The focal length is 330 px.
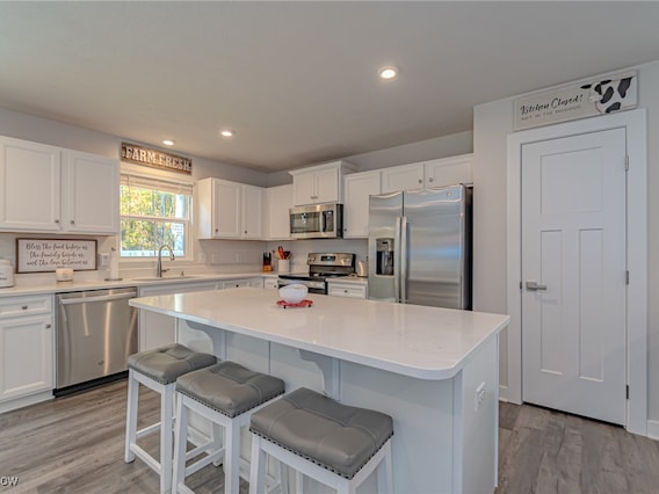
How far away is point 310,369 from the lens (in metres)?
1.57

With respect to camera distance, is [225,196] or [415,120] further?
[225,196]

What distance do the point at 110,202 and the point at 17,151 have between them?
31.3 inches

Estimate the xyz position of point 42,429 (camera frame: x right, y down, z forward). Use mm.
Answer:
(-2008, 1277, 2291)

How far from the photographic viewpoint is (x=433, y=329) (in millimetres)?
1416

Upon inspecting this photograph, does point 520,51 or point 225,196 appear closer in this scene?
point 520,51

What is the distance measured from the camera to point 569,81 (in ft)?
8.16

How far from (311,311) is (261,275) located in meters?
2.92

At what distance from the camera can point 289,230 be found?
15.6 feet

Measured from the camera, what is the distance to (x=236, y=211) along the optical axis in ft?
15.3

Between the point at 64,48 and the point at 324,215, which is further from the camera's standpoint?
the point at 324,215

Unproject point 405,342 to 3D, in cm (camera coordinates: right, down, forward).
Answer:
(27, 35, 121)

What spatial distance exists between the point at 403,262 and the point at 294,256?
2444 millimetres

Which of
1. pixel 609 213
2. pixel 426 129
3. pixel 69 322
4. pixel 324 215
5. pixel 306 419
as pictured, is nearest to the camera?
pixel 306 419

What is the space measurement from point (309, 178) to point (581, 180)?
2934 millimetres

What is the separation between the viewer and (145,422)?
239cm

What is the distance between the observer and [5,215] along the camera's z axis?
2721 millimetres

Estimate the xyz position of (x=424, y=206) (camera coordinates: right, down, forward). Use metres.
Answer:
(0.87, -0.37, 3.08)

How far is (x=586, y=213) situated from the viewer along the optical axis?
8.16 ft

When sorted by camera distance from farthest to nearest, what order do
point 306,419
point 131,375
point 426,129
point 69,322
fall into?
point 426,129 → point 69,322 → point 131,375 → point 306,419

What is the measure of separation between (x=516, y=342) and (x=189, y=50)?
3.22 m

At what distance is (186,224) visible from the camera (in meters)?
4.44

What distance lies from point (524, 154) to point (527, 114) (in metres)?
0.32
